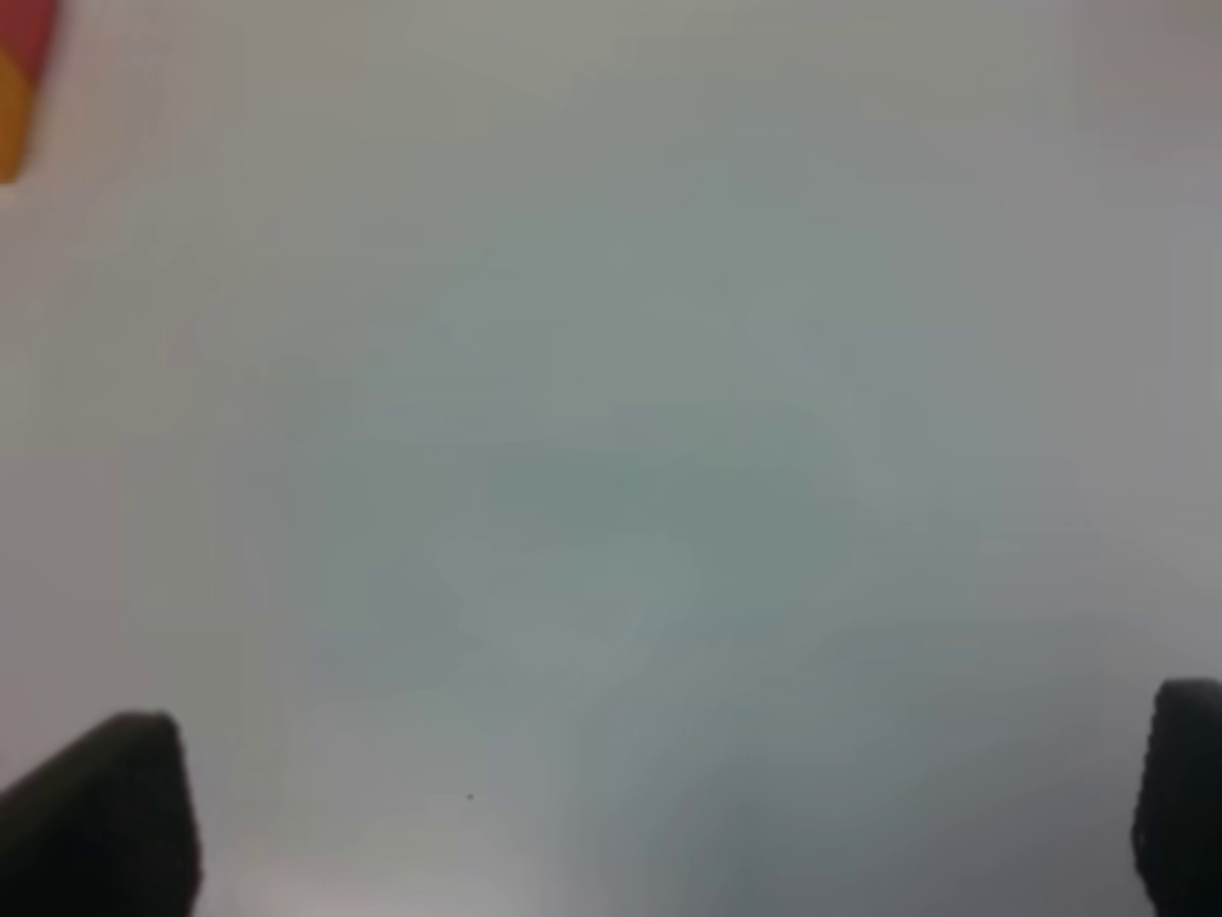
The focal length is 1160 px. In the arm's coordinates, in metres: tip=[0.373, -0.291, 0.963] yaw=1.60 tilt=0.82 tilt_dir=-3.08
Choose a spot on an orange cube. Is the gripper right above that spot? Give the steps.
Orange cube: pixel (20, 71)
Going straight down, the gripper lands at: (617, 898)
Offset right in the image: about -0.197 m
Offset up in the image: about 0.256 m
Image right, in the arm's axes = (cos(yaw), sin(yaw)) = (cos(1.60), sin(1.60)) = (-0.029, 1.000)
Image up, in the arm's axes = (-sin(yaw), cos(yaw)) = (-1.000, -0.029)
Move = offset right * image right + offset up * image up = -0.197 * (-0.029, 1.000) + 0.256 * (-1.000, -0.029) = (-0.250, -0.204) m
New position = tip + move = (0.373, -0.291) + (-0.250, -0.204) = (0.123, -0.495) m
Distance to move = sqrt((-0.250)^2 + (-0.204)^2) = 0.323 m
Lined up (within 0.02 m)? 0.323 >= 0.02, so no
